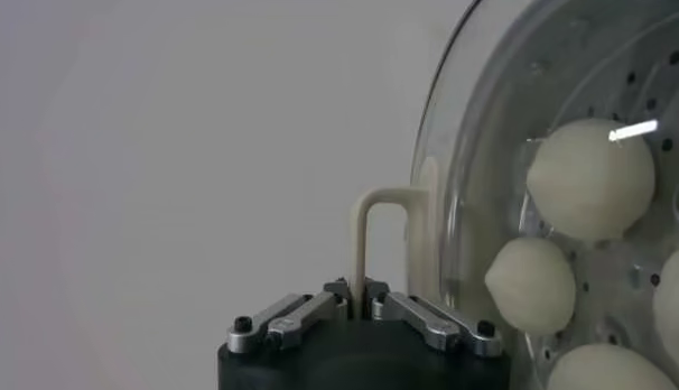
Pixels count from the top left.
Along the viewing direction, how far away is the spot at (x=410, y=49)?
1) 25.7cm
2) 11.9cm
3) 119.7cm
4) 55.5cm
4
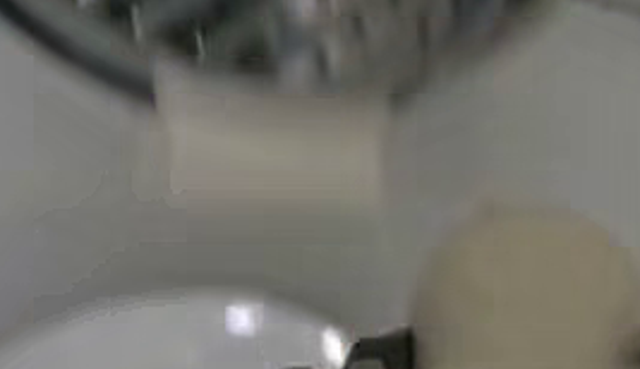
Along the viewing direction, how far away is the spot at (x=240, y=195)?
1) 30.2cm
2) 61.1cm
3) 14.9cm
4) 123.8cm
1
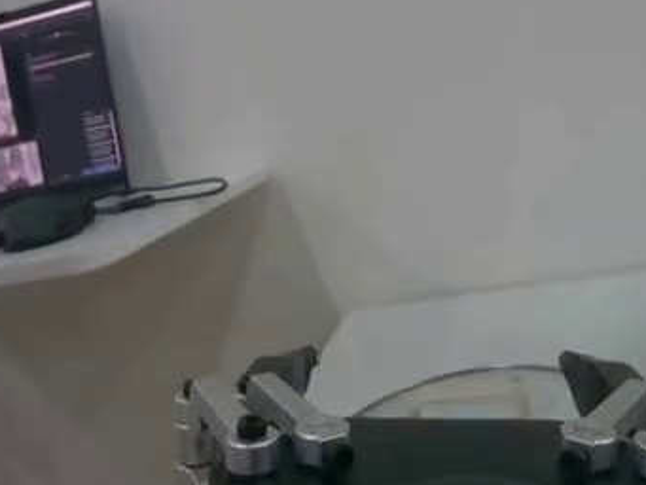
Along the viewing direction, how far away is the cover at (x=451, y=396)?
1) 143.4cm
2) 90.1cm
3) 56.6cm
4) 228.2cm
3
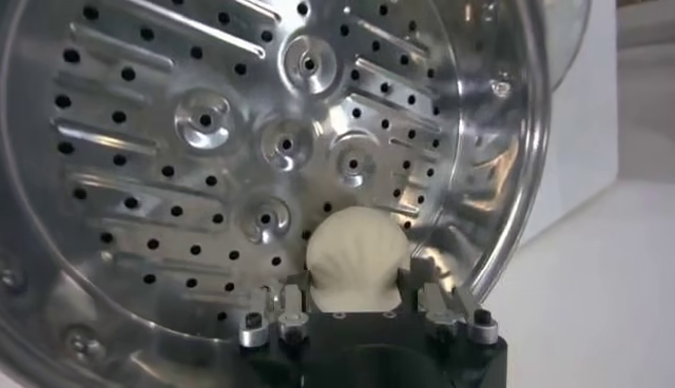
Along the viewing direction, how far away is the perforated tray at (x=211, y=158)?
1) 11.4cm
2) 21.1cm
2
